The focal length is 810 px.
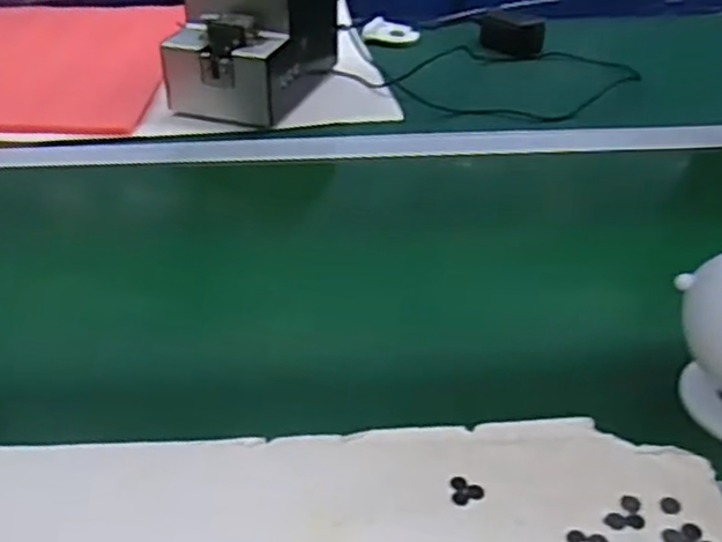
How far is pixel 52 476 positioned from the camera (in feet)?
1.405

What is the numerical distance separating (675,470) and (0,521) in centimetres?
37.2

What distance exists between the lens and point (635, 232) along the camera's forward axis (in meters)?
1.299

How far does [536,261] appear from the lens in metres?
1.315

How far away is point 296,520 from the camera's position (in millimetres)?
429

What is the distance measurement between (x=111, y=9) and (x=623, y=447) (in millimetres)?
992

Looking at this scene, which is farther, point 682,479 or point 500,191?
point 500,191

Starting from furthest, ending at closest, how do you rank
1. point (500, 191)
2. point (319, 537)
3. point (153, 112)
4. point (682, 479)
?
point (500, 191), point (153, 112), point (682, 479), point (319, 537)

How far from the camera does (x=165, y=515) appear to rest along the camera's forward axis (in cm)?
42.5

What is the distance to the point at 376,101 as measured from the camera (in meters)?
0.895

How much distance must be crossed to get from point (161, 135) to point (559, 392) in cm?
78.4

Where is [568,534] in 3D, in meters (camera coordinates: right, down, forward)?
(0.108, 0.139, 0.436)

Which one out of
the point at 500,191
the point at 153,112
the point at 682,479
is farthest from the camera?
the point at 500,191

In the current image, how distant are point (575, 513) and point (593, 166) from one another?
914 mm

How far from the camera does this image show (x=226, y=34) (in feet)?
2.672

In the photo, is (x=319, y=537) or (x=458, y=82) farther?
(x=458, y=82)

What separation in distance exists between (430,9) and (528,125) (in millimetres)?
472

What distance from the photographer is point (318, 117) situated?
2.813 feet

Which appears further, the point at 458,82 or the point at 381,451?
the point at 458,82

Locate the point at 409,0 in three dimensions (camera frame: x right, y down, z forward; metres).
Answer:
(0.070, -0.406, 1.237)

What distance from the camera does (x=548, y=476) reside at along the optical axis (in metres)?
0.465

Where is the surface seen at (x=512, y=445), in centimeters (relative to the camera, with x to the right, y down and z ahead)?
(8.7, 10.2, 47.8)

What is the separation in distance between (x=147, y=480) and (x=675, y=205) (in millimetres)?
1053
